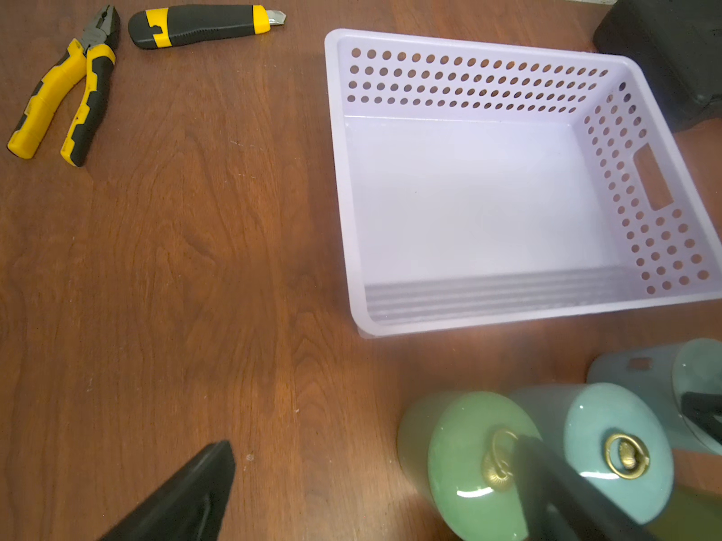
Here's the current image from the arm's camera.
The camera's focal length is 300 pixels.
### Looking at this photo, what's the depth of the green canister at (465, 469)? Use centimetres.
~16.7 cm.

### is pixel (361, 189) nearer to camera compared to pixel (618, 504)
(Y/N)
N.

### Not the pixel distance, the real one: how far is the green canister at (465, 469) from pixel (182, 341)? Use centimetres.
~22.9 cm.

